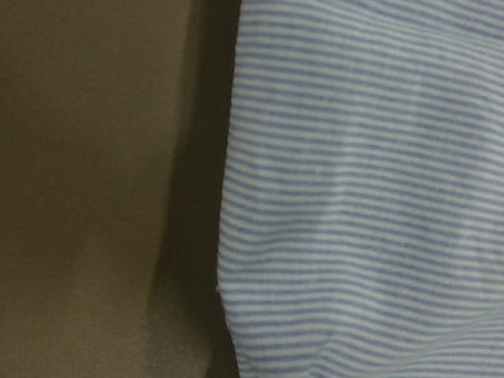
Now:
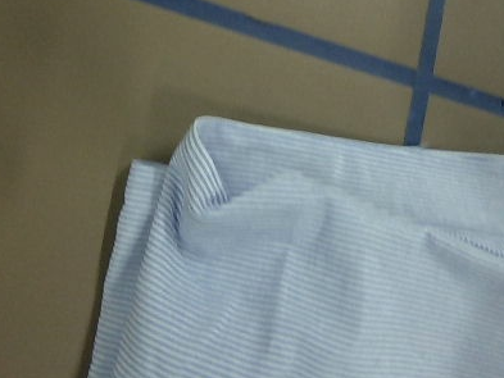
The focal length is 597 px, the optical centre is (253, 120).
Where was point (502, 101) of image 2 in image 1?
out of view
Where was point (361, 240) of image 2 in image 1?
out of view
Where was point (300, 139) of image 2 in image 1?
out of view
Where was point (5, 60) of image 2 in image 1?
out of view
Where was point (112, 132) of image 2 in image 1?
out of view
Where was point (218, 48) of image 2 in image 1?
out of view
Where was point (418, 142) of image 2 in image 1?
out of view
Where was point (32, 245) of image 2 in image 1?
out of view
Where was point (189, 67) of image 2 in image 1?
out of view
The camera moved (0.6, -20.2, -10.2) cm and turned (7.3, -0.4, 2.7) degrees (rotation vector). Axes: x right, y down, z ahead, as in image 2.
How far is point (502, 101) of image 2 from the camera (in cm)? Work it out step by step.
Match in image 1: out of view, so can't triangulate
Depth ≈ 32.2 cm
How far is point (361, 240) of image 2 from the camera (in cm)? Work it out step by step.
Match in image 1: out of view, so can't triangulate
Depth ≈ 27.7 cm
